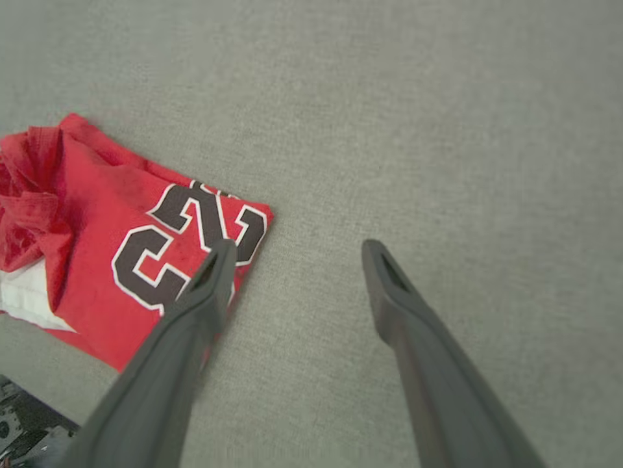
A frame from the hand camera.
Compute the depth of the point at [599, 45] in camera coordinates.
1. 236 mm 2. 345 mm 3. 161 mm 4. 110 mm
1
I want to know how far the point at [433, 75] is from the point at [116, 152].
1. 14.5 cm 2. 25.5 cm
2
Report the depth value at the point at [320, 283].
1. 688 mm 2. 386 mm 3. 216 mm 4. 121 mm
3
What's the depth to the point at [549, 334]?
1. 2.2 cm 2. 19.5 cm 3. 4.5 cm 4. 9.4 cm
2
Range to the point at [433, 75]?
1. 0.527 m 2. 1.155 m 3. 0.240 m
3
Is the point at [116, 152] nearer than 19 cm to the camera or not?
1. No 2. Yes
1
